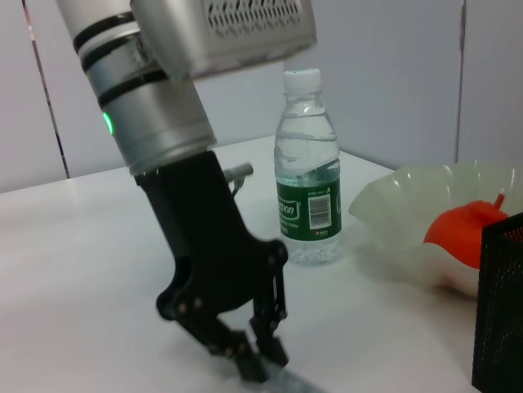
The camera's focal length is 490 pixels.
- the bottle measured width: 5.7 cm
- true length of the bottle: 17.7 cm
- farther object (the bottle | the fruit plate): the fruit plate
